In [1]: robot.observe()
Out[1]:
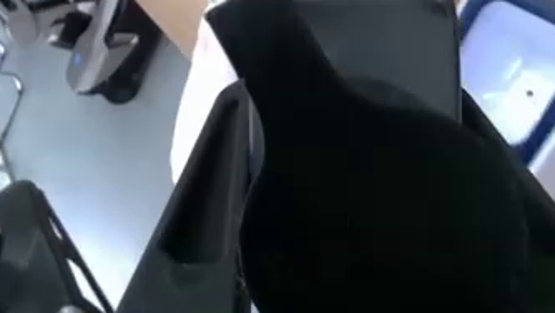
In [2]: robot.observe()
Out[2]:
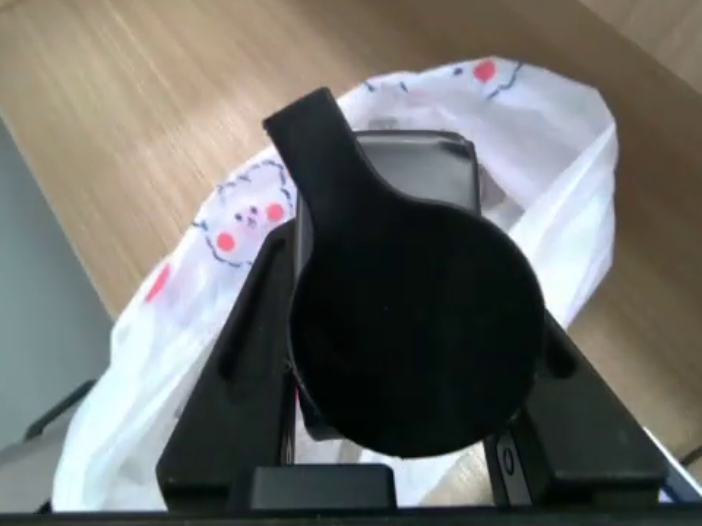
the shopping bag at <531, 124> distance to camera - 1 foot
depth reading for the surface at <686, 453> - 1 foot
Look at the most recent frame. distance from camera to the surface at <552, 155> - 1 foot
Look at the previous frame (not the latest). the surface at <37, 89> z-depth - 9 feet
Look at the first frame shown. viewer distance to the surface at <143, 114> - 7 feet
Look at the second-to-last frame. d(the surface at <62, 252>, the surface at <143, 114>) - 5 feet
